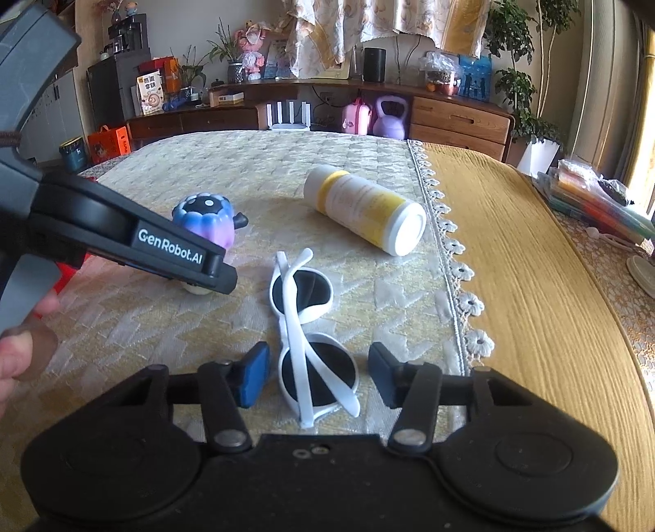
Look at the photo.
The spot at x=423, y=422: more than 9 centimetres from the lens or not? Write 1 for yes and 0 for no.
0
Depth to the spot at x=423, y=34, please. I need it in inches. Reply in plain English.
Measured from the camera, the spot at x=423, y=34 is 43.2 inches away.
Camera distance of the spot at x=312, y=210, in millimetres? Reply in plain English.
The spot at x=312, y=210 lies at roughly 288 millimetres from the camera.
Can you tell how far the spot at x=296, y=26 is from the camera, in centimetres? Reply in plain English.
Seen from the camera, the spot at x=296, y=26 lies at a depth of 122.3 centimetres.
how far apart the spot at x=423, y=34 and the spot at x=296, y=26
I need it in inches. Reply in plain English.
The straight-line distance between the spot at x=423, y=34 and the spot at x=296, y=26 is 26.4 inches.
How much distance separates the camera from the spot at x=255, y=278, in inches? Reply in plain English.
The spot at x=255, y=278 appears at a camera distance of 8.5 inches.
